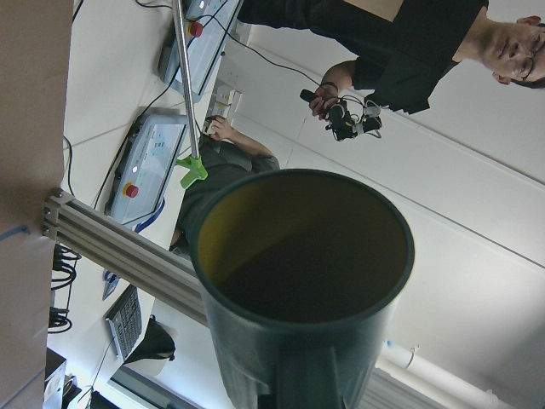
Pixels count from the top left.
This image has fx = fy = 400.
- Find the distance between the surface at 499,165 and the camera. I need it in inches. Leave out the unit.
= 86.8
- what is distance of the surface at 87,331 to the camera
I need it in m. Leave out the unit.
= 1.145
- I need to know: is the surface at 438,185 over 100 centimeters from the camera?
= yes
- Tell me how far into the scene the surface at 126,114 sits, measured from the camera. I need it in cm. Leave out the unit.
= 81.5
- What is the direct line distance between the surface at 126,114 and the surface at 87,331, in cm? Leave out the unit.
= 68.3
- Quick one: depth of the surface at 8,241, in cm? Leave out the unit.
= 50.3
